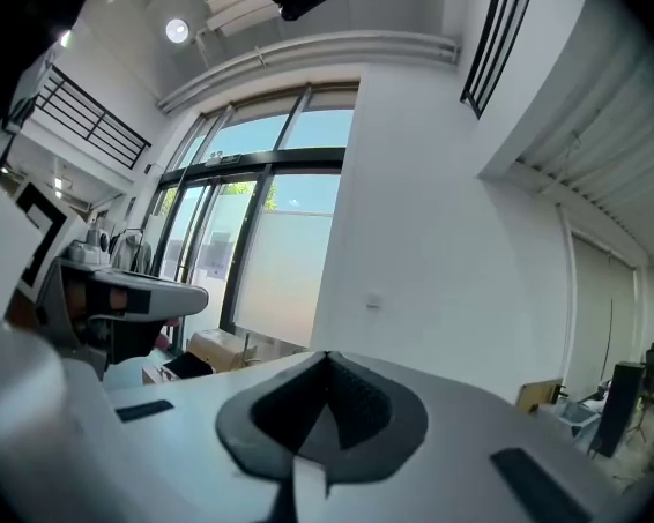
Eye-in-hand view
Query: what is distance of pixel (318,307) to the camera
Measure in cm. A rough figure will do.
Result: Maybe 113 cm.
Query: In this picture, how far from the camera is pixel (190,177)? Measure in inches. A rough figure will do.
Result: Estimated at 87 in.
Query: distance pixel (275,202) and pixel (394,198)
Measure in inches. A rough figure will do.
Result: The distance is about 47 in.
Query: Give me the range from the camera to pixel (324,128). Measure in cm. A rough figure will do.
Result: Depth: 184 cm.
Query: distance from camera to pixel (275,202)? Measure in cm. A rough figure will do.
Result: It's roughly 178 cm from the lens.
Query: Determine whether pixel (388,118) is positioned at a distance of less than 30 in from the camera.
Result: No
